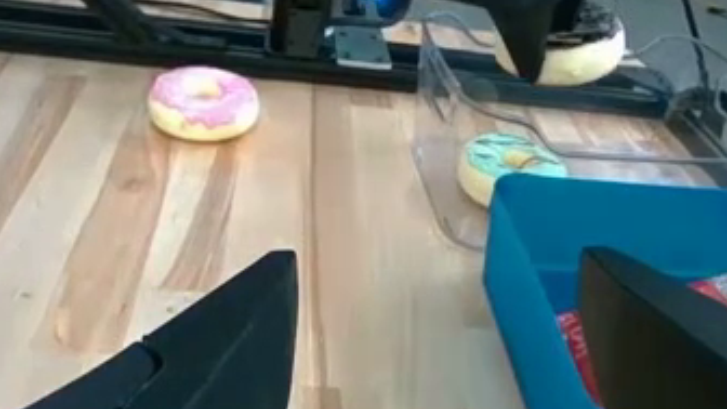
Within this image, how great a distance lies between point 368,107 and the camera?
617 mm

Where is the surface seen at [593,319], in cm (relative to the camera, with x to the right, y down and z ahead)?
(3.3, 1.6, 10.1)

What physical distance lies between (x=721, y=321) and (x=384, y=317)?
33.4cm

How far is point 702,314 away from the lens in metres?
0.08

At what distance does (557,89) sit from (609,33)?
0.798ft

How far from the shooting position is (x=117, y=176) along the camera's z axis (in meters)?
0.48

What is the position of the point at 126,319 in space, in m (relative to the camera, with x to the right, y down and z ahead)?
(-0.125, 0.060, 0.378)

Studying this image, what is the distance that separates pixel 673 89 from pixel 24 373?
61.9 cm

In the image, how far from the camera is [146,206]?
45.8 cm

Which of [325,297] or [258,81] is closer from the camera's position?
[325,297]

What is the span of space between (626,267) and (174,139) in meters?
0.47

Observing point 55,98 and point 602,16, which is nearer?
point 602,16

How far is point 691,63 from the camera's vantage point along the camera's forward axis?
2.211 ft

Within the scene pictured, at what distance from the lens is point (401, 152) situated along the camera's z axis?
1.846 ft

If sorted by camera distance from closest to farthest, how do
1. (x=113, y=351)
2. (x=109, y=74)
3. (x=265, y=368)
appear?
(x=265, y=368) → (x=113, y=351) → (x=109, y=74)

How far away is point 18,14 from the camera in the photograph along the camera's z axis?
0.63 meters

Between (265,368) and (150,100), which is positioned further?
(150,100)

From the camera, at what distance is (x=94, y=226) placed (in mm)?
435

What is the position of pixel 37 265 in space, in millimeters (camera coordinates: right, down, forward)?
(-182, 34, 402)

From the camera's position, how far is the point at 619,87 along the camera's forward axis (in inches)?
27.71

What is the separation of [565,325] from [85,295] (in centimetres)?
26.2

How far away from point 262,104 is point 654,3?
12.239 ft

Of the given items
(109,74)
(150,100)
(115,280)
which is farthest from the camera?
(109,74)
